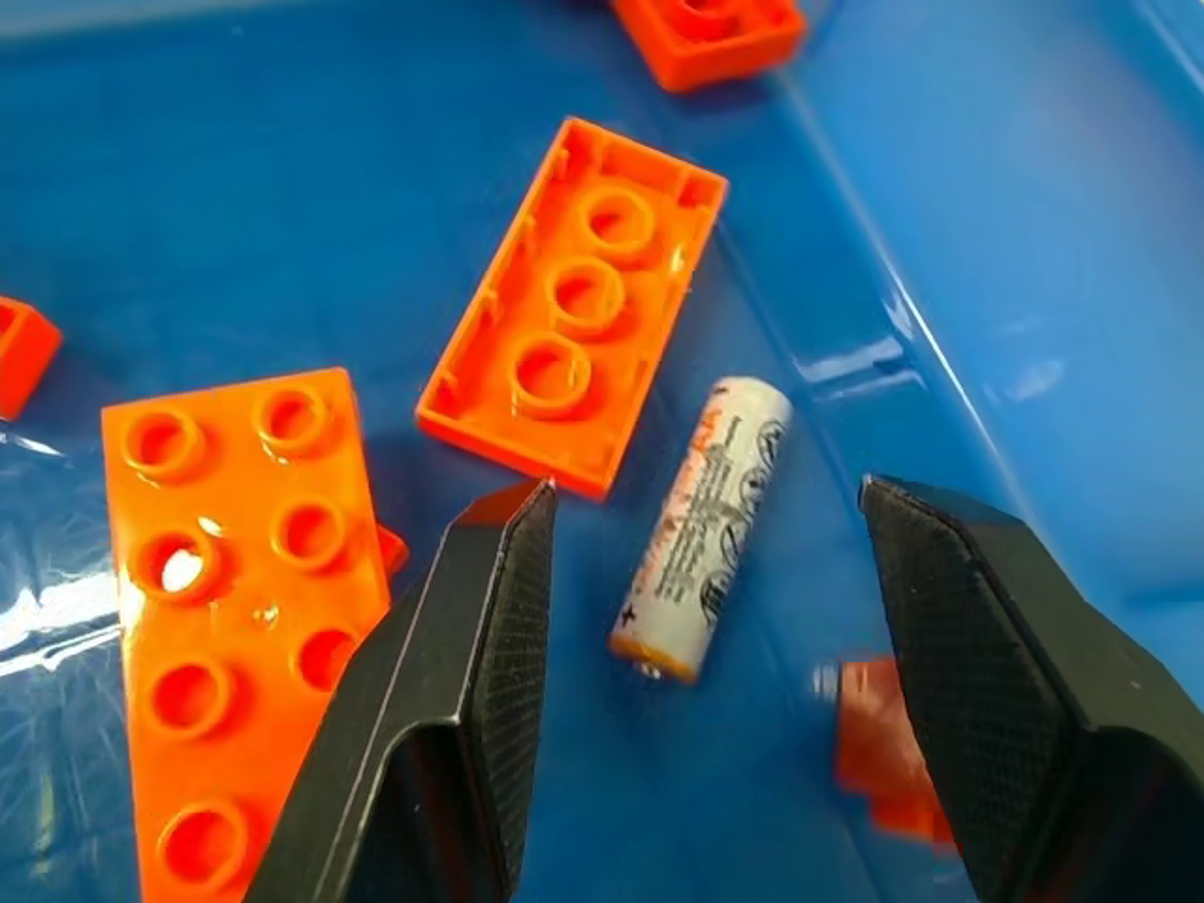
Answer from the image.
Whats the length of the battery
Measure in cm. A rough figure will do.
5

Where along the depth axis is the battery, counting from the camera? Measure in cm. A rough figure will do.
12

